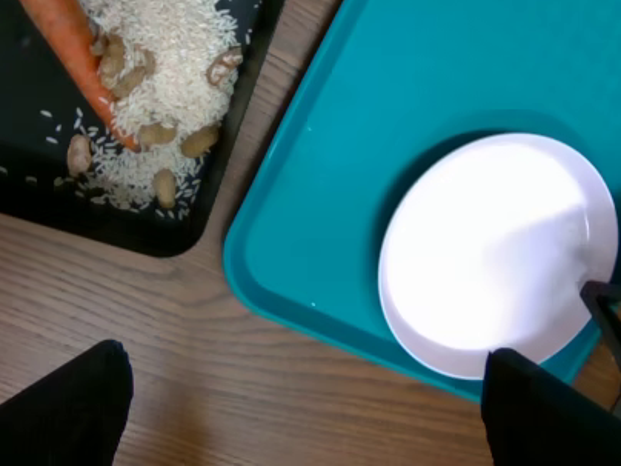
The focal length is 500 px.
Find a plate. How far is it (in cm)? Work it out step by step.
Location: (500, 240)
Opposite edges: (405, 349), (591, 163)
Apparent size = sqrt((591 - 405)^2 + (349 - 163)^2) = 263 px
True size ≈ 19.0 cm
Depth = focal length * true size / apparent size = 500 * 19.0 / 263 = 36.1 cm
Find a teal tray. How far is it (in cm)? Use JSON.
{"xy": [586, 28], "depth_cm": 34.8}
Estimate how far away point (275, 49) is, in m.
0.318
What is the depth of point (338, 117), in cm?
33.2
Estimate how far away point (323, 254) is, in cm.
35.2
